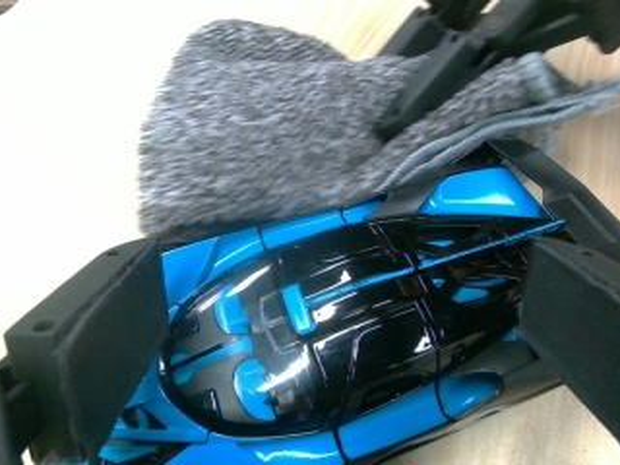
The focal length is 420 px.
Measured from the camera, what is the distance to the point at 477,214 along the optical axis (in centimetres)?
11.7

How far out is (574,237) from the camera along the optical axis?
4.37 inches

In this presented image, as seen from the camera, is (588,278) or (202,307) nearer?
(588,278)

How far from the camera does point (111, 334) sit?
0.221 feet

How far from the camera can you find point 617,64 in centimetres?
21.8

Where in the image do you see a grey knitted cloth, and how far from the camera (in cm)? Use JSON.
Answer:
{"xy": [279, 126], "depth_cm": 12.2}

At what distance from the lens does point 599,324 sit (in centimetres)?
6.8

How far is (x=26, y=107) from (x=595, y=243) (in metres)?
0.209

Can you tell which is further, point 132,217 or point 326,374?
point 132,217

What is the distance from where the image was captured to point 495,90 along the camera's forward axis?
0.404 ft

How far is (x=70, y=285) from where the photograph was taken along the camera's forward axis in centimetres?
6.8

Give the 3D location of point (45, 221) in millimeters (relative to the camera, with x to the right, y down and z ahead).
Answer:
(-90, -4, 141)

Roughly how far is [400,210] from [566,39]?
0.218 ft

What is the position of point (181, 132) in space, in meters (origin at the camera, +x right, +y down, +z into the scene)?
(-0.036, -0.028, 0.118)

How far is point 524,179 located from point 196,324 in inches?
3.92

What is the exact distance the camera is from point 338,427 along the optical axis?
0.289ft

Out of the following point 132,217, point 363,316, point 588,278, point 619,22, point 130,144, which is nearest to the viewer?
point 588,278

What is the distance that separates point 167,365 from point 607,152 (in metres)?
0.191
